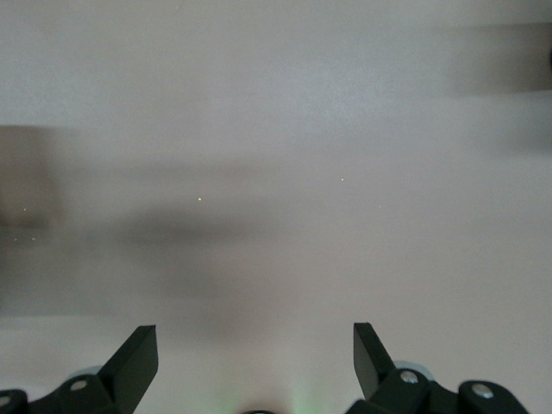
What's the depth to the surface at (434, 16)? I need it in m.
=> 0.504
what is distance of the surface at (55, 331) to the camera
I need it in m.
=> 0.653
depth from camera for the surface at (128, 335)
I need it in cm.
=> 65.3
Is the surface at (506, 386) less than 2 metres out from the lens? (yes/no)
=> yes
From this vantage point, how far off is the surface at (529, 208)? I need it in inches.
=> 22.7
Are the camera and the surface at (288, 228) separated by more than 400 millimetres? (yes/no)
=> yes
